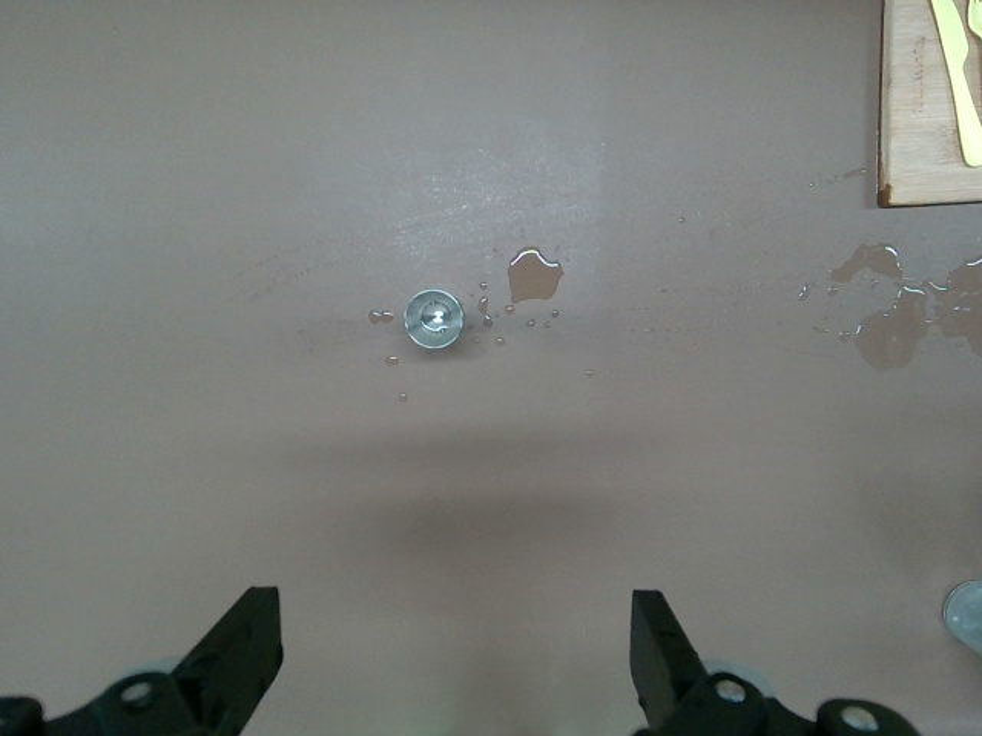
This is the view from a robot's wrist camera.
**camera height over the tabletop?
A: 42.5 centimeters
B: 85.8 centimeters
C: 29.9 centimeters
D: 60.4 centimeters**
D

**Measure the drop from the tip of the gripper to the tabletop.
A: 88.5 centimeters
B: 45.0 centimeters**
B

